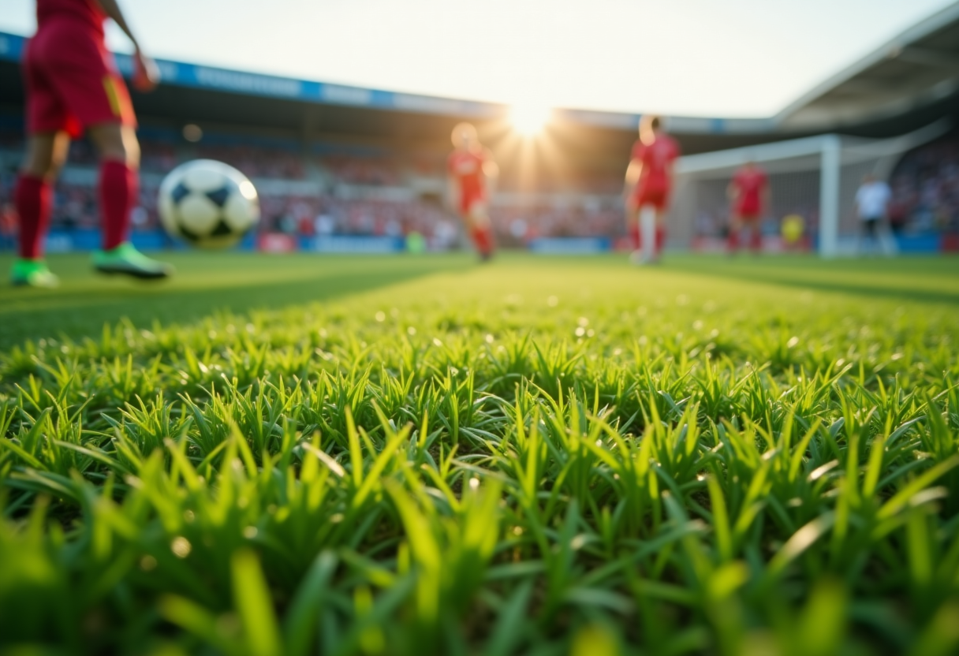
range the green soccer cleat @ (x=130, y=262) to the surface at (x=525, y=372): 167 centimeters
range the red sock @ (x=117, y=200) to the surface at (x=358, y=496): 187 centimeters
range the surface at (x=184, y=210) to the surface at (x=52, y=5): 85 centimeters
